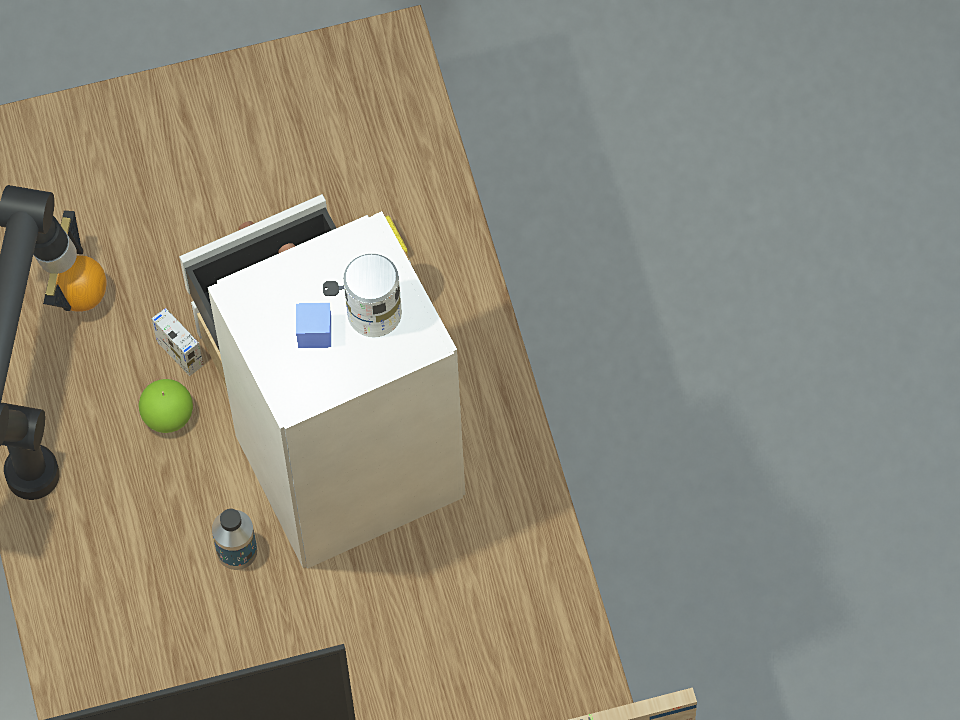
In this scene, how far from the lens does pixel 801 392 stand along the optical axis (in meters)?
6.182

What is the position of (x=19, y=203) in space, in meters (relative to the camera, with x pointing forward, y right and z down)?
(5.190, -0.649, -0.221)

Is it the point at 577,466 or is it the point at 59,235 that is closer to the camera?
the point at 59,235

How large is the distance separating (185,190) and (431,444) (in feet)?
2.291

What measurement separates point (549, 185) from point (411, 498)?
1.204 metres

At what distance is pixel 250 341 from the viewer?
4964 mm

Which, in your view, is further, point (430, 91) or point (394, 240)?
point (430, 91)

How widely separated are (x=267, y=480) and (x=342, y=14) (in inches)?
57.75

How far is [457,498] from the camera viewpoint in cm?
537.1

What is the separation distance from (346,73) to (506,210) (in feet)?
2.358

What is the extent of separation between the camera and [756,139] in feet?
20.991

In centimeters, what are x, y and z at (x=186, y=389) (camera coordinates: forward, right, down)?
(540.8, -43.1, 4.3)

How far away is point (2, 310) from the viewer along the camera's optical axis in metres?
5.097

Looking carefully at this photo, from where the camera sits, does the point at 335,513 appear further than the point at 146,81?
No

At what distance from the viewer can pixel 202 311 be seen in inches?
210.13

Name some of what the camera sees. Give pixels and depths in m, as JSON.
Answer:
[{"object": "key", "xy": [332, 288], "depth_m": 4.993}, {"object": "bottle", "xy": [234, 539], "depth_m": 5.255}]

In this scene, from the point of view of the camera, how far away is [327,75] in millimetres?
5699

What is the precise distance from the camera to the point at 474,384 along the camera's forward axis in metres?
5.459
